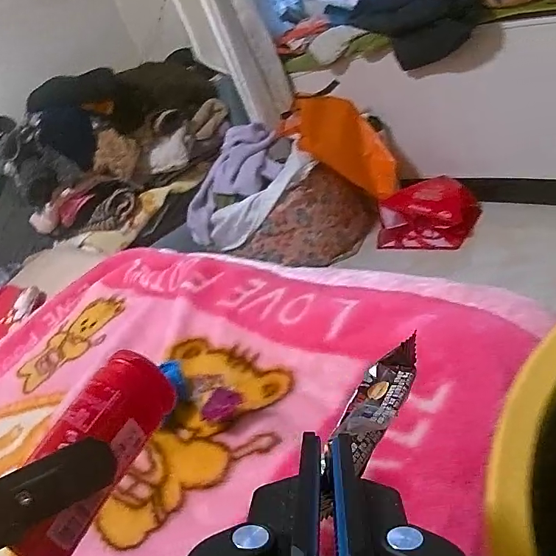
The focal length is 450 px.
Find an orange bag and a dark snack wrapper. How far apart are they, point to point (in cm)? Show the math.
Orange bag: pixel (343, 147), depth: about 142.8 cm
Dark snack wrapper: pixel (379, 402), depth: about 15.1 cm
Gap in the image plane: about 65.8 cm
Depth gap = 142.8 - 15.1 = 127.7 cm
Straight-line distance = sqrt(gap in the image plane^2 + depth gap^2) = sqrt(65.8^2 + 127.7^2) = 143.7 cm
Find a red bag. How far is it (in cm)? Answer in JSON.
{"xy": [425, 210], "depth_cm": 141.7}
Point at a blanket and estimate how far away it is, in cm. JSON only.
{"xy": [254, 310], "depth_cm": 42.4}
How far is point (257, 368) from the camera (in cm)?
37.6
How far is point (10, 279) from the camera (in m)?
1.56
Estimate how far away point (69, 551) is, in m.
0.13
